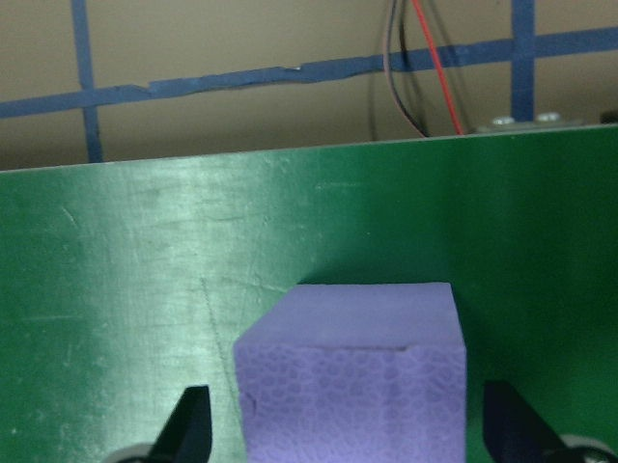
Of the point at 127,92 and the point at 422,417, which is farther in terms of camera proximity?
the point at 127,92

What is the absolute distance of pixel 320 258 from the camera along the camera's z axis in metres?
0.18

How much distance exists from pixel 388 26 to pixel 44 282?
0.21m

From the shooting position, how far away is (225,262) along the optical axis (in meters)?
0.19

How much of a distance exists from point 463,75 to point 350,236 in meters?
0.11

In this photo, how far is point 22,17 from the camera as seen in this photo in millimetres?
271

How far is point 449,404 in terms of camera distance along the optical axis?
117 mm

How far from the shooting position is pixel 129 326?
7.95 inches

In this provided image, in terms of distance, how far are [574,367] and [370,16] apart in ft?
0.59

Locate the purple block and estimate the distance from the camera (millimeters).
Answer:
(351, 375), 121 millimeters

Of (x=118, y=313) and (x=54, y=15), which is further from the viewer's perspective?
(x=54, y=15)

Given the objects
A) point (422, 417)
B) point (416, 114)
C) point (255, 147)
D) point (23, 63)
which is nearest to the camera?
point (422, 417)

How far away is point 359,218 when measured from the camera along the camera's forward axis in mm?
171

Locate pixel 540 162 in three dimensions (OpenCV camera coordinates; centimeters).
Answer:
(7.7, -2.3, 15.2)

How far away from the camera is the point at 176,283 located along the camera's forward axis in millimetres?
194

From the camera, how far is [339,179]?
6.70 inches

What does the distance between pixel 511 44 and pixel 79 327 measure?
0.24 metres

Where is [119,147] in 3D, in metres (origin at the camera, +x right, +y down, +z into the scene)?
(-0.116, -0.050, 0.268)
